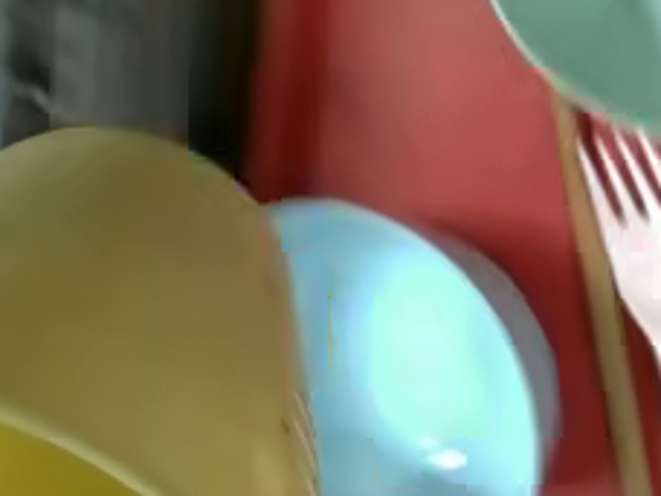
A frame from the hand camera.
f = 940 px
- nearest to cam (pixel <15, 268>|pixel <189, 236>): pixel <15, 268>
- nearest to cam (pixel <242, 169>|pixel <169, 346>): pixel <169, 346>
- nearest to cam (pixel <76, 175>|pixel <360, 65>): pixel <76, 175>
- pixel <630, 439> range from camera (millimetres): 260
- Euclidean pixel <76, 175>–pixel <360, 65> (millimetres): 179
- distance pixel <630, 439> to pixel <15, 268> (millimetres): 209
